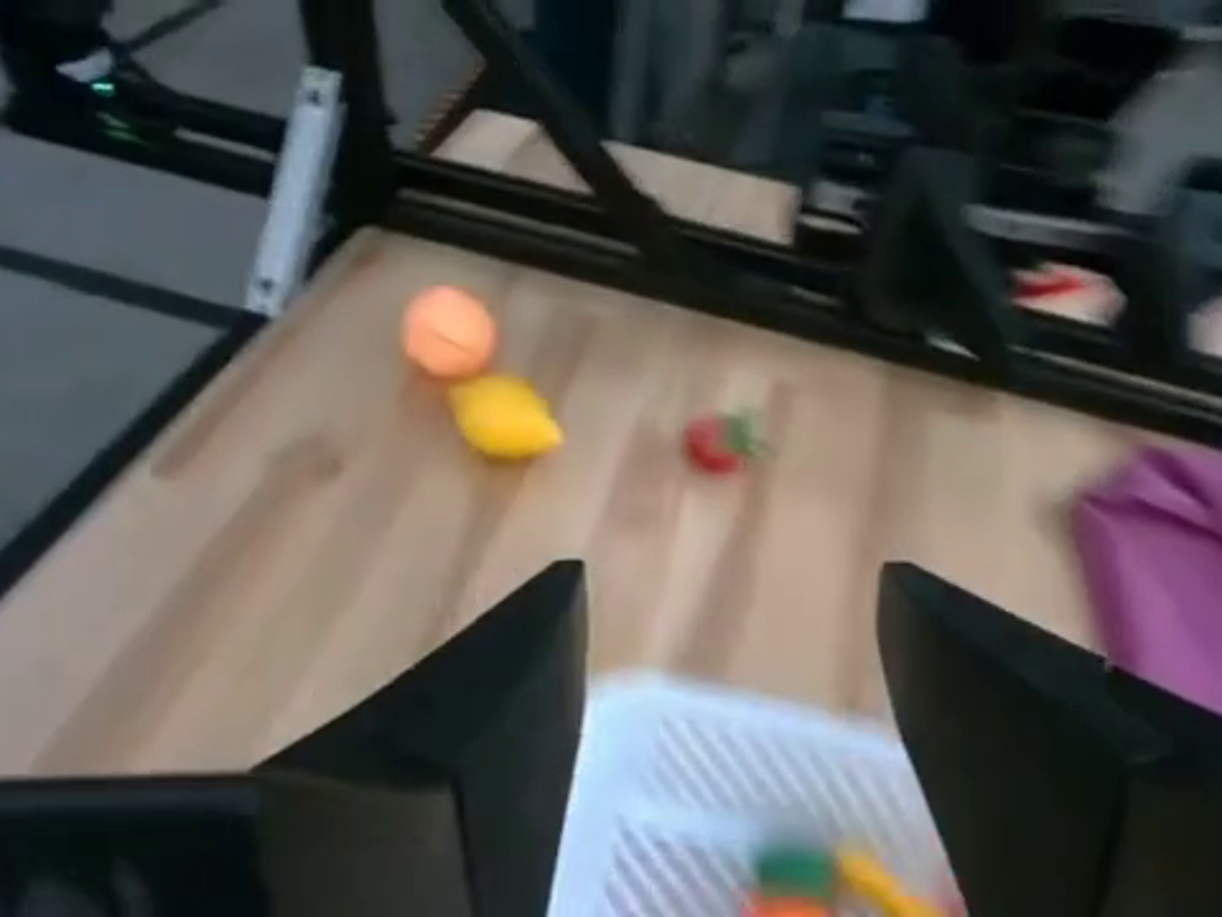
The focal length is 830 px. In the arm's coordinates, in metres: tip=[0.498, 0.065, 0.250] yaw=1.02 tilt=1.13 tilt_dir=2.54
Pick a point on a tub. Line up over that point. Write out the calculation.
Tub: at (731, 816)
Where the gripper would land: below the image
Gap right in the image ≈ 0.038 m
Gap up in the image ≈ 0.064 m
Image right, in the arm's axes = (cos(yaw), sin(yaw)) = (cos(1.02), sin(1.02)) = (0.523, 0.852)
Image up, in the arm's axes = (-sin(yaw), cos(yaw)) = (-0.852, 0.523)
Move = gap right × image right + gap up × image up = 0.038 × (0.523, 0.852) + 0.064 × (-0.852, 0.523) = (-0.035, 0.066) m
Target = tip + move = (0.498, 0.065) + (-0.035, 0.066) = (0.463, 0.131) m
Length of the move = √((-0.035)² + 0.066²) = 0.075 m
Lined up already (within 0.02 m)? 0.075 ≥ 0.02, so no
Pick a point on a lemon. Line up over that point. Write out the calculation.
Lemon: at (502, 416)
Where the gripper would land: below the image
Gap right in the image ≈ -0.078 m
Gap up in the image ≈ 0.253 m
Image right, in the arm's axes = (cos(yaw), sin(yaw)) = (cos(1.02), sin(1.02)) = (0.523, 0.852)
Image up, in the arm's axes = (-sin(yaw), cos(yaw)) = (-0.852, 0.523)
Move = gap right × image right + gap up × image up = -0.078 × (0.523, 0.852) + 0.253 × (-0.852, 0.523) = (-0.256, 0.066) m
Target = tip + move = (0.498, 0.065) + (-0.256, 0.066) = (0.242, 0.131) m
Length of the move = √((-0.256)² + 0.066²) = 0.264 m
Lined up already (within 0.02 m)? 0.264 ≥ 0.02, so no
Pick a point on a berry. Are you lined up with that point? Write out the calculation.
Berry: at (719, 444)
Where the gripper would land: below the image
Gap right in the image ≈ 0.038 m
Gap up in the image ≈ 0.258 m
Image right, in the arm's axes = (cos(yaw), sin(yaw)) = (cos(1.02), sin(1.02)) = (0.523, 0.852)
Image up, in the arm's axes = (-sin(yaw), cos(yaw)) = (-0.852, 0.523)
Move = gap right × image right + gap up × image up = 0.038 × (0.523, 0.852) + 0.258 × (-0.852, 0.523) = (-0.200, 0.167) m
Target = tip + move = (0.498, 0.065) + (-0.200, 0.167) = (0.298, 0.232) m
Length of the move = √((-0.200)² + 0.167²) = 0.261 m
Lined up (within 0.02 m)? 0.261 ≥ 0.02, so no
